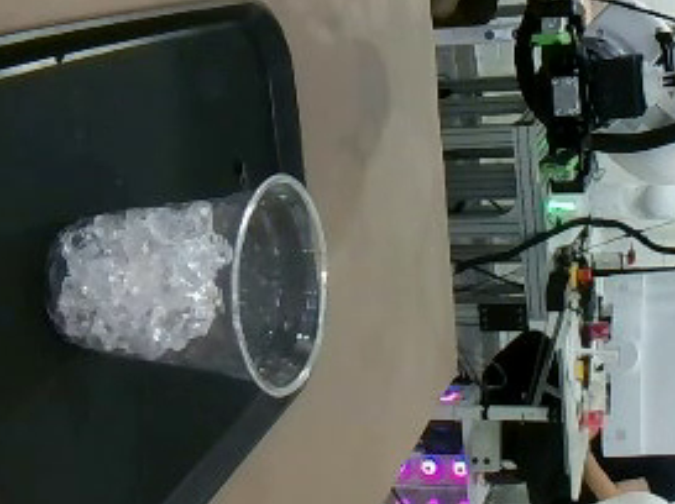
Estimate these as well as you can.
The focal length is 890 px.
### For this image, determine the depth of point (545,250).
2.599 m

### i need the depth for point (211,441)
0.529 m

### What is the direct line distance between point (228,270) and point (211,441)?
0.204 m

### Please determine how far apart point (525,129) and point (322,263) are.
2.108 m

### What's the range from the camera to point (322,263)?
0.417 m

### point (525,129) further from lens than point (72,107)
yes

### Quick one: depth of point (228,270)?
0.358 m

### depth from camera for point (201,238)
0.362 m

